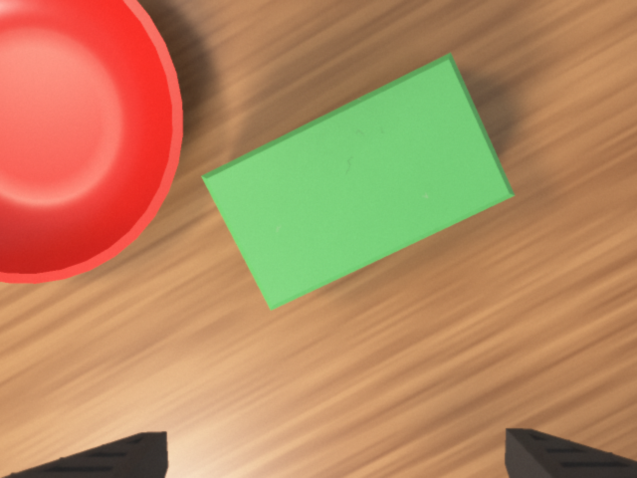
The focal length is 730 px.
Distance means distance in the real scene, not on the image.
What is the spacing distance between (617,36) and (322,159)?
104mm

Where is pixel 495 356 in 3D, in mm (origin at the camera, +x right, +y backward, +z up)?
(59, -241, -39)

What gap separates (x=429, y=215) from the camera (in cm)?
19.3

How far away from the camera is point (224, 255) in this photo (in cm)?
23.9

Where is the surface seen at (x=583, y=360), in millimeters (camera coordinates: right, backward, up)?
(88, -239, -41)

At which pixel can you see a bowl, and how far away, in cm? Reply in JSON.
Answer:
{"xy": [42, 133], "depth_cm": 23.1}

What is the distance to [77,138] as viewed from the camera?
23.1 centimetres

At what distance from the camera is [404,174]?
192 millimetres

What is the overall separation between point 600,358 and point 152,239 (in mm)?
153

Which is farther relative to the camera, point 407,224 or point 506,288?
point 506,288

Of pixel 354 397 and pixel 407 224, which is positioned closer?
pixel 407 224

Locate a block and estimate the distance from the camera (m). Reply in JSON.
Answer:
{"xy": [359, 182], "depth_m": 0.193}

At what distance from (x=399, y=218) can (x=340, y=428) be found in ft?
0.293

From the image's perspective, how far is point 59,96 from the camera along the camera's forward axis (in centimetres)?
22.9

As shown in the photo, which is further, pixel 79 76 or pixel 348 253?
pixel 79 76

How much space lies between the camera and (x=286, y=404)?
0.810ft

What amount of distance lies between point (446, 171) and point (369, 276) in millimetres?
58

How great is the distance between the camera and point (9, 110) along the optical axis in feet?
0.756

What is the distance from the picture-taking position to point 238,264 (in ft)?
0.786
